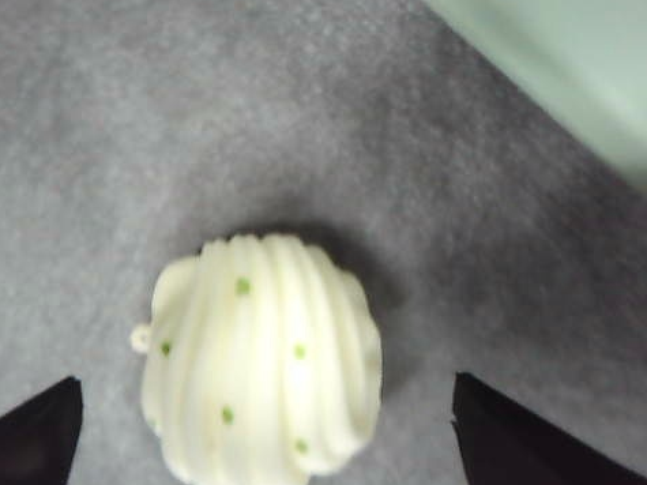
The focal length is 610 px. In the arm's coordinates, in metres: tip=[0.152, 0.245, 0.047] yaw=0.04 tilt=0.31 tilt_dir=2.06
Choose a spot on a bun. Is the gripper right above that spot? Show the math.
Bun: pixel (264, 380)
Where the gripper would land: (272, 396)
Gap right in the picture ≈ -0.001 m
Gap up in the picture ≈ 0.005 m
Picture right, in the arm's axes = (cos(yaw), sin(yaw)) = (cos(0.04), sin(0.04)) = (0.999, 0.040)
Picture up, in the arm's axes = (-sin(yaw), cos(yaw)) = (-0.040, 0.999)
Move = gap right × picture right + gap up × picture up = -0.001 × (0.999, 0.040) + 0.005 × (-0.040, 0.999) = (-0.001, 0.005) m
Goal = tip + move = (0.152, 0.245) + (-0.001, 0.005) = (0.151, 0.250) m
Distance to move = √((-0.001)² + 0.005²) = 0.005 m
Lined up (within 0.02 m)? 0.005 < 0.02, so yes
